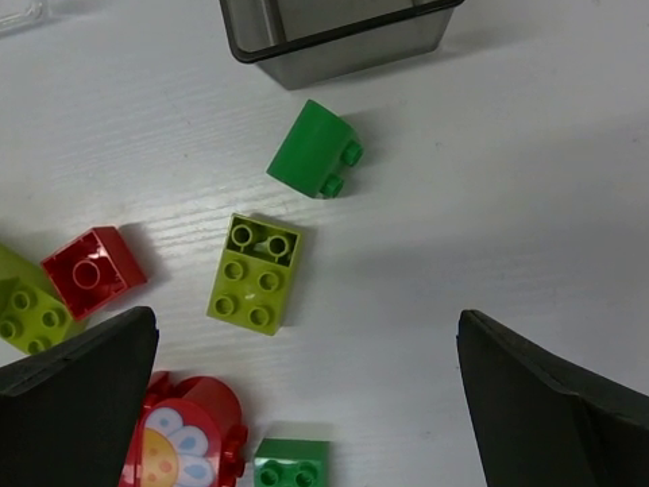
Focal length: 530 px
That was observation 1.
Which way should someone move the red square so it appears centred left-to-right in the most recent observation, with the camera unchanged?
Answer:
right
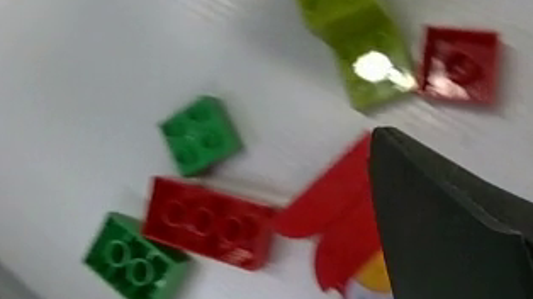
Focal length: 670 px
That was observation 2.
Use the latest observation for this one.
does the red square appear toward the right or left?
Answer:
right
